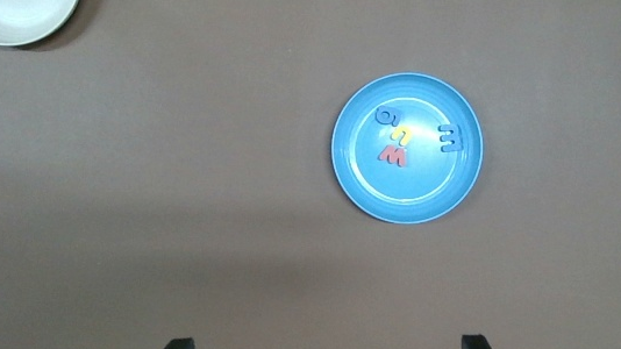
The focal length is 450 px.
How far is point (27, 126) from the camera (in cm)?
61.4
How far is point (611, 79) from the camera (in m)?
0.604
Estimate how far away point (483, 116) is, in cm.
60.9
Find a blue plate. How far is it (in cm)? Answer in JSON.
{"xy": [407, 142], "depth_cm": 60.3}
